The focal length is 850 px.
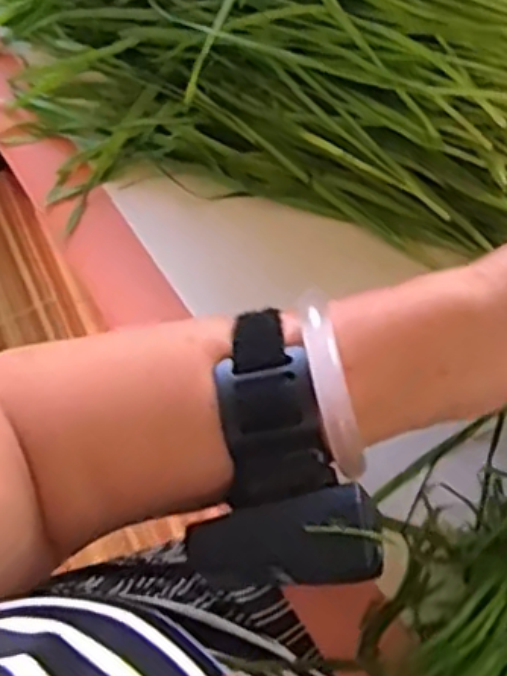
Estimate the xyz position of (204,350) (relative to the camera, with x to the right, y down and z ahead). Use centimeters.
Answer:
(-1.8, 0.4, 32.7)

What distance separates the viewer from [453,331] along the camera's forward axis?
31.6 centimetres

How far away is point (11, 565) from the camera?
0.308 m

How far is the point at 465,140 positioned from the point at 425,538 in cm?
18.1

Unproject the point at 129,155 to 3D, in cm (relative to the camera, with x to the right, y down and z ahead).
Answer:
(-6.5, -9.7, 45.0)

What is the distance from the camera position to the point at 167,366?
0.321m

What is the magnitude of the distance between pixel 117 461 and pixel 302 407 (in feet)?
0.222

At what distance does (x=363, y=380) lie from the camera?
0.321m

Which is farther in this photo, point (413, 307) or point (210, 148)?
point (210, 148)

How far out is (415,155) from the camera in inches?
16.07

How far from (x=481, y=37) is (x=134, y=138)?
0.189 m

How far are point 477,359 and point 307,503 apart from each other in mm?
83

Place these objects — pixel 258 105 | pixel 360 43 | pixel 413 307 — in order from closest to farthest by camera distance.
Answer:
pixel 413 307 → pixel 360 43 → pixel 258 105

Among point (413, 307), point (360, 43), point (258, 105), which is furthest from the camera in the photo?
point (258, 105)

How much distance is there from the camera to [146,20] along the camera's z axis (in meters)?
0.435

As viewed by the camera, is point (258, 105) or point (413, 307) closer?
point (413, 307)

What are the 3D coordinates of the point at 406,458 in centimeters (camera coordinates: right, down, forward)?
(7.0, 5.4, 38.9)

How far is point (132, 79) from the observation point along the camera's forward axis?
17.75 inches

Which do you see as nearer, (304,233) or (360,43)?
(360,43)

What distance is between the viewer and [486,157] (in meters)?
0.380

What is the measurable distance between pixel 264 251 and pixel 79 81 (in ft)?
0.469

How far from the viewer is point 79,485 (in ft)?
1.032

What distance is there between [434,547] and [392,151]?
0.187m
